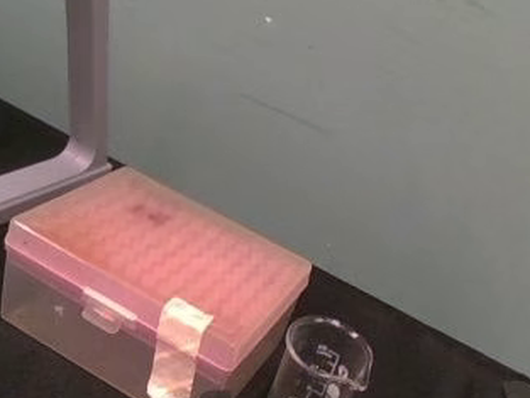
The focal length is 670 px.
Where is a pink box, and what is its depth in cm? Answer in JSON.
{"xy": [97, 259], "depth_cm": 28.5}
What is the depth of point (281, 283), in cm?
31.3
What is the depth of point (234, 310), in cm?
28.4
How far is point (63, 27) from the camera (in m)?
0.766
